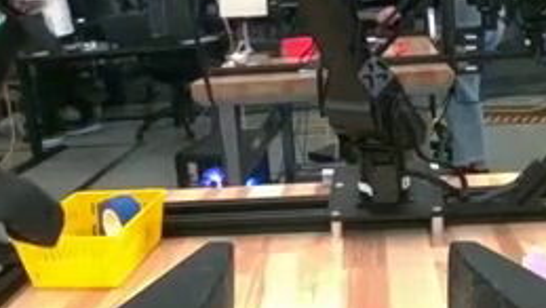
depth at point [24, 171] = 172.2 inches
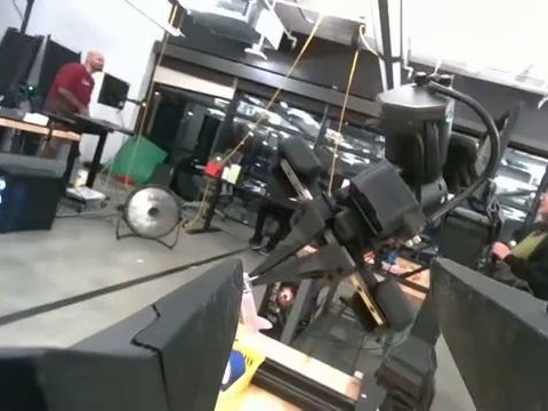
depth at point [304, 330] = 98.5 inches
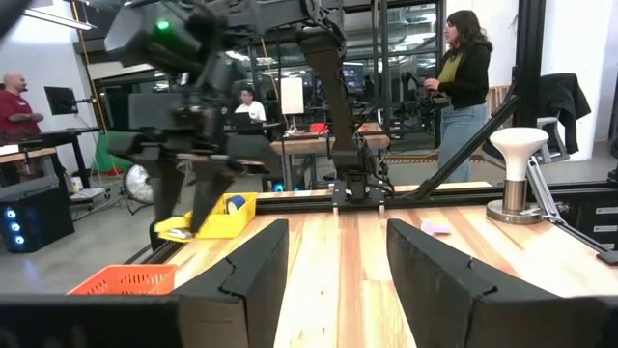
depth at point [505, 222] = 23.9 inches
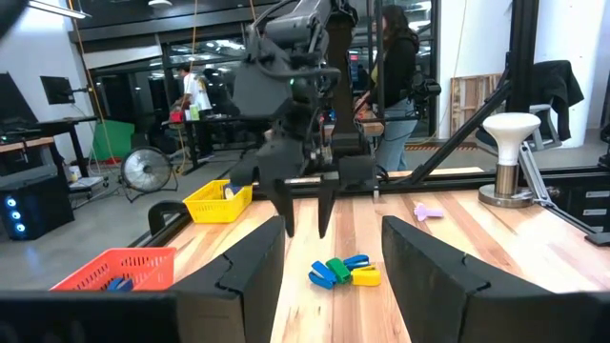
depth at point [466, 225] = 21.6 inches
